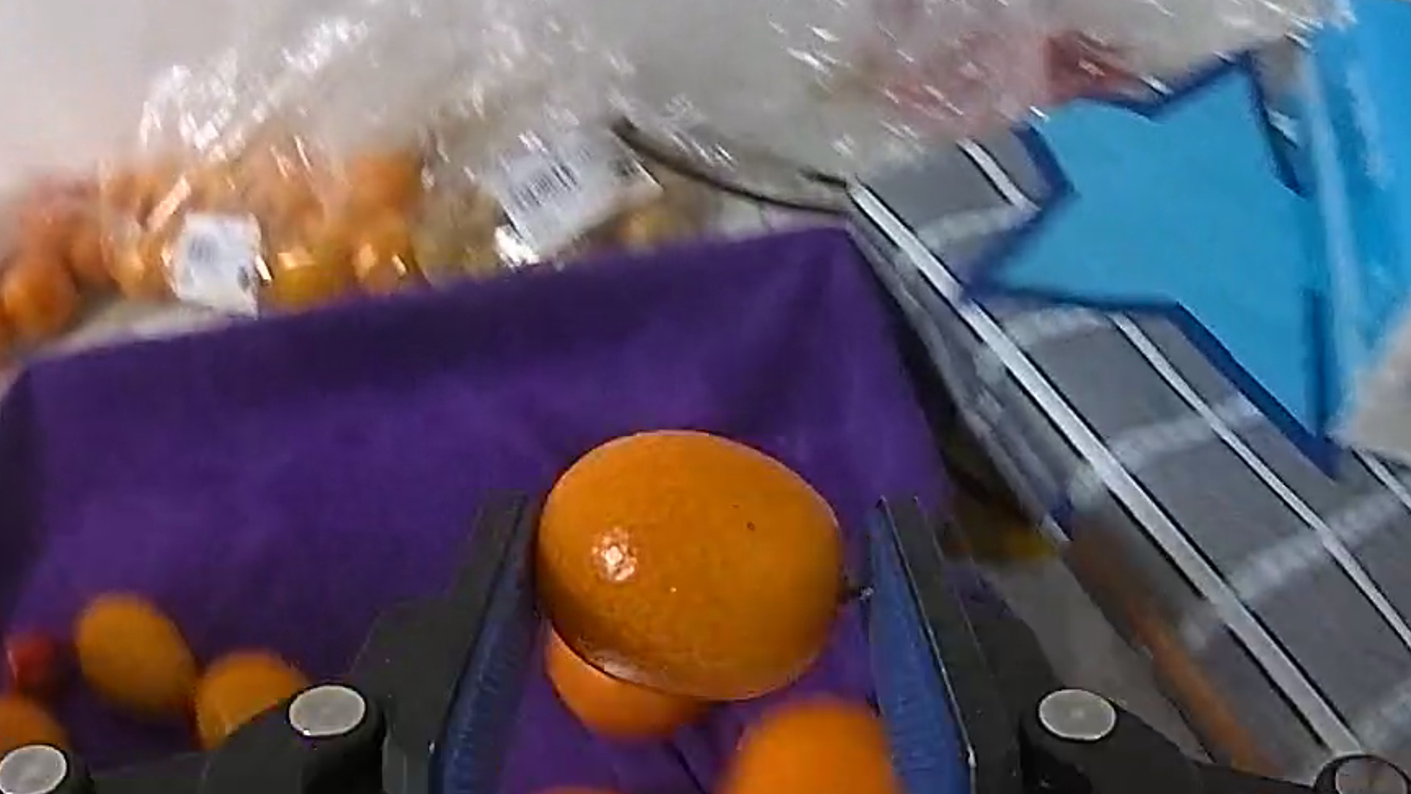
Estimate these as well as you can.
**Question:** Should a centred tool travel towards or away from the left side of the frame to grab the purple towel near (270, 479)?
A: towards
B: away from
**Answer:** A: towards

**Question:** If the purple towel near (270, 479) must end up exactly halfway across the photo, which way does it travel, right or left?
A: left
B: right
**Answer:** B: right

